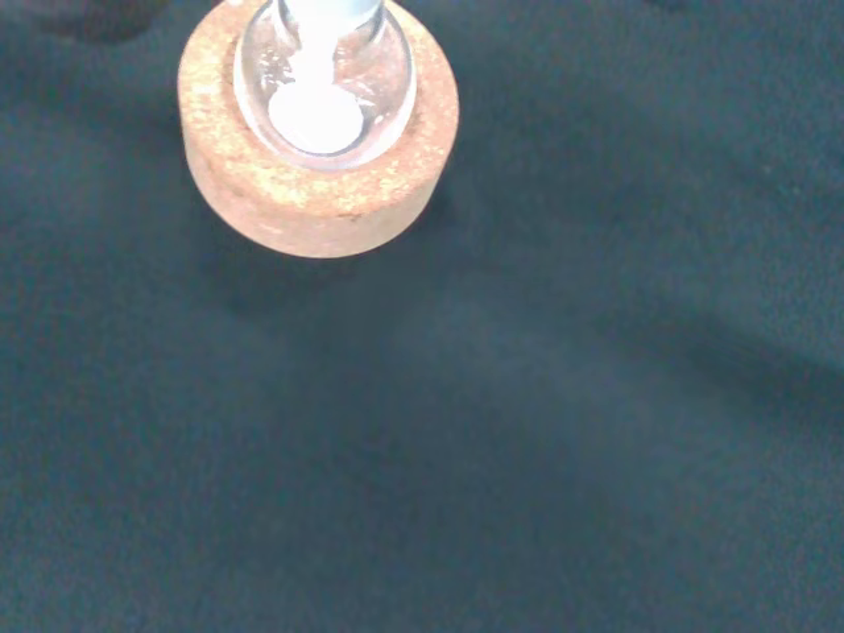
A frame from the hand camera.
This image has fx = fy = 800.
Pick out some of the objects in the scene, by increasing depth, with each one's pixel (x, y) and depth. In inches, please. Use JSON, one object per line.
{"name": "clear glass flask", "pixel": [326, 85], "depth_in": 8.5}
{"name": "round cork stand", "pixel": [278, 205], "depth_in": 8.5}

